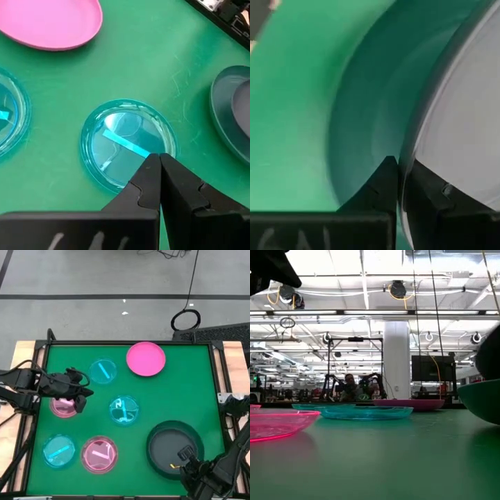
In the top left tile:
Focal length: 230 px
Say whether the arm needs to shift left or right to align with the large dark plate seen at (225, 132).
(a) left
(b) right
(b)
How far away along the pointing direction is the cyan plate seen at (128, 141) from the gripper fingertips?
(a) 0.451 m
(b) 0.871 m
(c) 0.233 m
(d) 0.121 m
(c)
Could you work out how far sideways the hand has to go to line up with the cyan plate seen at (128, 141)?
(a) right 0.024 m
(b) left 0.024 m
(b)
How much farther forward along the gripper's axis is the large dark plate seen at (225, 132) than the fingertips?
(a) 0.403 m
(b) 0.287 m
(b)
